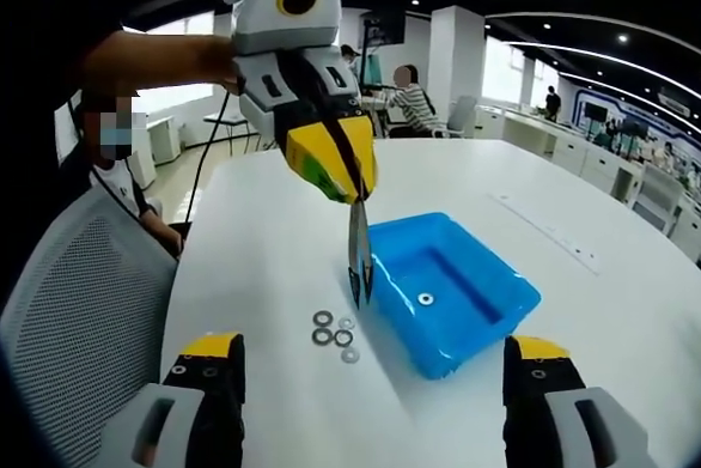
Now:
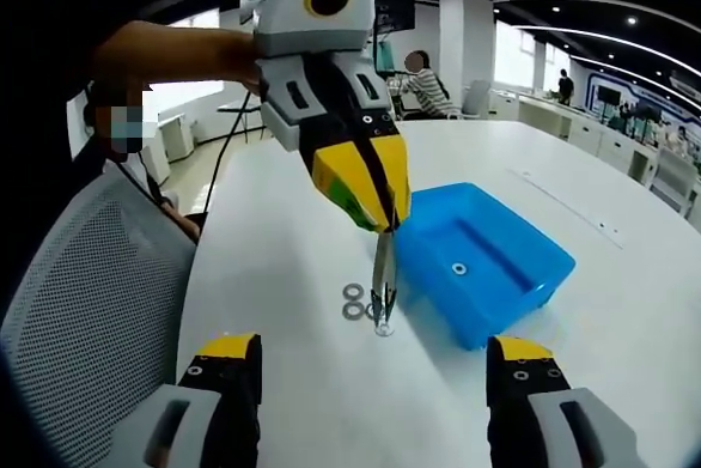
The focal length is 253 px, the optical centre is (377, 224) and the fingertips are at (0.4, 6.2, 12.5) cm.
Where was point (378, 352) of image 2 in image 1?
[345, 378]
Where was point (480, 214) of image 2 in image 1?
[450, 244]
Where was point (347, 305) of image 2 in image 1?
[316, 331]
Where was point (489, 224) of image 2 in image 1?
[459, 254]
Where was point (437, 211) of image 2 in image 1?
[408, 240]
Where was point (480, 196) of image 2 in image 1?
[450, 227]
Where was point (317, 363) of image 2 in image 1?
[288, 385]
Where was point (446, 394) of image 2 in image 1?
[408, 422]
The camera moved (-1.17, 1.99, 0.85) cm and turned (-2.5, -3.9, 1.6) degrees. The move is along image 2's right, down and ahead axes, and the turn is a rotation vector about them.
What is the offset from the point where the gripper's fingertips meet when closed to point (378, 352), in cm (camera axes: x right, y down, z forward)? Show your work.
In image 1: (345, 378)
Lens distortion: too large to triangulate
Depth by eye ≈ 17.4 cm
Right of the camera ≈ 0.1 cm
Down from the camera ≈ 9.6 cm
From the fingertips = (right, down, depth) - fingertips = (0.1, 9.6, 17.4) - (0.4, 6.2, 12.5) = (-0.3, 3.4, 4.9) cm
If I closed now, would that point be between the fingertips? no
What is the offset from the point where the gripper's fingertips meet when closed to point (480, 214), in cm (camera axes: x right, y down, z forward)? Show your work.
In image 1: (450, 244)
Lens distortion: small
Without the rotation = (450, 244) rotated by (2.5, 3.9, -1.6) degrees = (469, 231)
Disparity in y = 231 - 214 = 17 px
Pixels from centre = 231 - 224 = 7 px
Depth = (focal length * move down - pixels from centre * move ahead) / disparity = (253 * 1.99 - 7 * 0.85) / 17 = (503.47 - 5.95) / 17 = 497.52 / 17 = 29.3 cm
Right of the camera ≈ 12.6 cm
Down from the camera ≈ -1.2 cm
From the fingertips = (right, down, depth) - fingertips = (12.6, -1.2, 29.3) - (0.4, 6.2, 12.5) = (12.2, -7.4, 16.8) cm
If I closed now, would that point be between the fingertips? no
